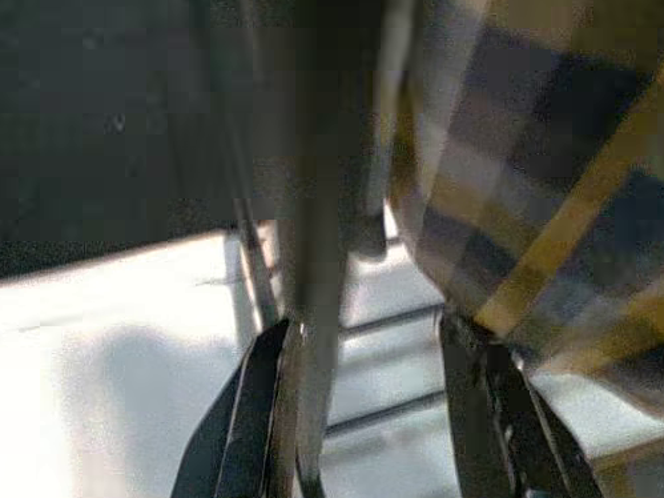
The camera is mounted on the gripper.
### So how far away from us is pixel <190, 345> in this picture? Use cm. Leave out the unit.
73.4

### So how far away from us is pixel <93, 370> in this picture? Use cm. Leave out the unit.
71.0

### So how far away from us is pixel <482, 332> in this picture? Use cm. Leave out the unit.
9.6

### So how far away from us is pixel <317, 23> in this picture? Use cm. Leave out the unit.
8.0

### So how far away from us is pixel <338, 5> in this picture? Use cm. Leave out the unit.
7.7

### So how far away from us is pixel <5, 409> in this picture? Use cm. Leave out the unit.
68.2

